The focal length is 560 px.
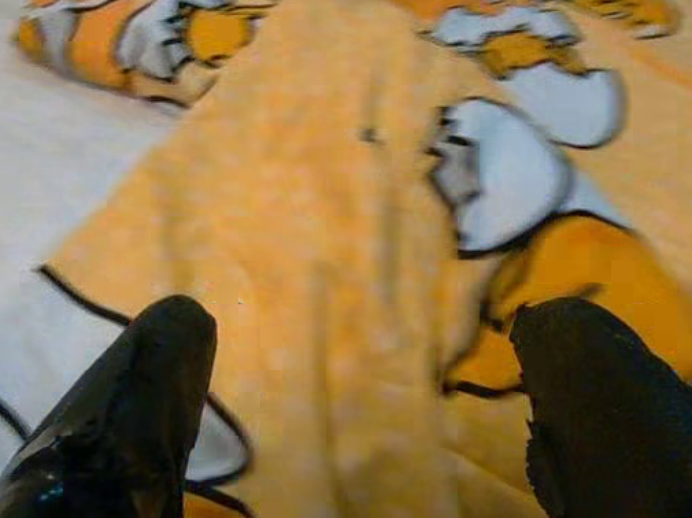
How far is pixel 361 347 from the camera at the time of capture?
28.6 cm

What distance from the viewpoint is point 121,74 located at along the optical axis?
0.486 meters

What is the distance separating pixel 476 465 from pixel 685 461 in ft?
0.846

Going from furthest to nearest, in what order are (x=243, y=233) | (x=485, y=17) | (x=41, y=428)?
(x=485, y=17), (x=243, y=233), (x=41, y=428)

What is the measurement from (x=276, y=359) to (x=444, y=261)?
0.108m

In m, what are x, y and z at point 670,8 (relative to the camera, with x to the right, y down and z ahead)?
(0.322, -0.248, 0.574)

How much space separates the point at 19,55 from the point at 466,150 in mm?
491

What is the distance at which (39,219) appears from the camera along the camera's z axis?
0.374 metres

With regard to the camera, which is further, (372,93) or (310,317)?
(372,93)

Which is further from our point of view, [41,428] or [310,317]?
[310,317]

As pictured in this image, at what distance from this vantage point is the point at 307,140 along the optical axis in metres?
0.362

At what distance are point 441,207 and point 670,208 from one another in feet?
0.511

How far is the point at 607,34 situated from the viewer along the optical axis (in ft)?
1.735

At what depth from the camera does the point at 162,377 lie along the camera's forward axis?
79 millimetres

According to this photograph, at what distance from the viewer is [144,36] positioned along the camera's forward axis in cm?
47.0

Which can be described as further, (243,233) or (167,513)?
(243,233)

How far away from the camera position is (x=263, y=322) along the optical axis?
290 mm

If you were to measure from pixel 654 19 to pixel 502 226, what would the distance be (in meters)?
0.382

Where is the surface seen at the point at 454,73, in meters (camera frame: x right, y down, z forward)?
(0.074, -0.127, 0.391)

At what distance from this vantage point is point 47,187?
1.320 feet

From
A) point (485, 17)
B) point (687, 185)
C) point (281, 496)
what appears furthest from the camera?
point (485, 17)

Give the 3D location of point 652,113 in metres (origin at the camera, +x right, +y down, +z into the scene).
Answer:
(0.233, -0.111, 0.436)

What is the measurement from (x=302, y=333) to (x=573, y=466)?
0.697 feet
